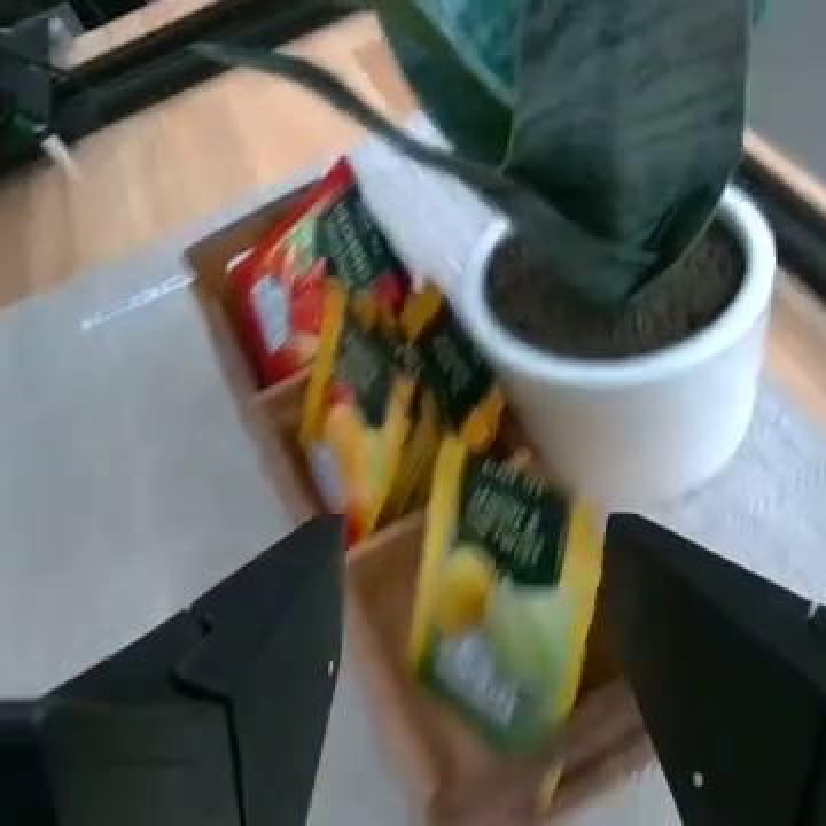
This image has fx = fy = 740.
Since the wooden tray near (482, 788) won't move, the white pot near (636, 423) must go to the left in the image to meet it.
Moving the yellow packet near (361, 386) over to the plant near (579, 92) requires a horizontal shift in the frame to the right.
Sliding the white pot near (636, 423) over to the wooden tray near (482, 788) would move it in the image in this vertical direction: down.
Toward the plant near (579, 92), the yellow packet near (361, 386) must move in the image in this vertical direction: up.
